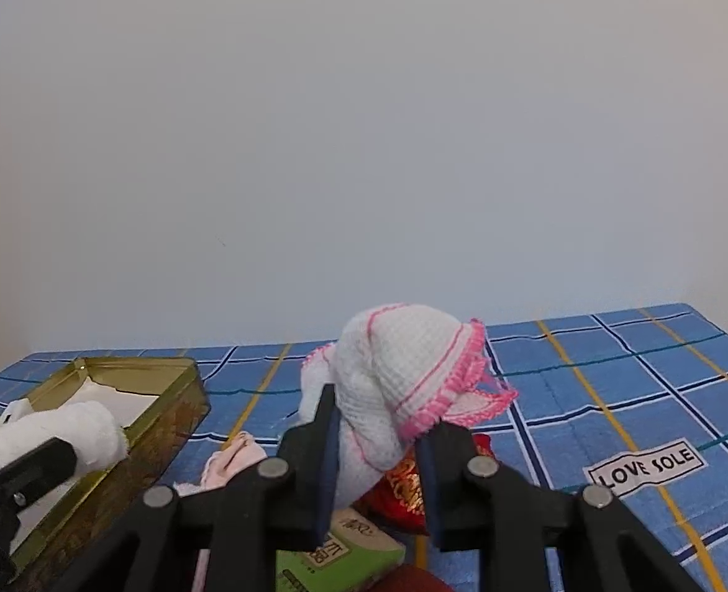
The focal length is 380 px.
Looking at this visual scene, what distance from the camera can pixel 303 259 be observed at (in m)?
0.48

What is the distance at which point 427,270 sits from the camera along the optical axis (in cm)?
47.5

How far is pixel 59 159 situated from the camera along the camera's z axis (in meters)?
0.39

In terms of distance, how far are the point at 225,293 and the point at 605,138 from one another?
54.4 centimetres

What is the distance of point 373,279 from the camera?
1.585ft

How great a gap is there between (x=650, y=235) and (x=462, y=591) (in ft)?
1.70

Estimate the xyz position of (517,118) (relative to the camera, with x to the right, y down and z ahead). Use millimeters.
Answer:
(183, -214, 402)

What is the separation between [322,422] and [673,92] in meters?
0.61

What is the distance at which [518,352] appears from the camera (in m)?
0.39

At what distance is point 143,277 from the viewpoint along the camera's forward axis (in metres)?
0.47

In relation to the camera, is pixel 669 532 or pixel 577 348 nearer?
pixel 669 532

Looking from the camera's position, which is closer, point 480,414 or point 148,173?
point 480,414

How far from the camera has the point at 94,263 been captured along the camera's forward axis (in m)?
0.45

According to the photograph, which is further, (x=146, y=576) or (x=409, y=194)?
(x=409, y=194)

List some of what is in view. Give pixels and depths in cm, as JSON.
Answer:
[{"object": "pink-edged cloth", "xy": [404, 372], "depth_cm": 10.2}]

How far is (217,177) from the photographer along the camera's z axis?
0.44 meters

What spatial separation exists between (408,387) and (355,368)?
0.68 inches

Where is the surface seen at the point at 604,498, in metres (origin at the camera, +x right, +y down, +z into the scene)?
(0.049, 0.042, 0.060)
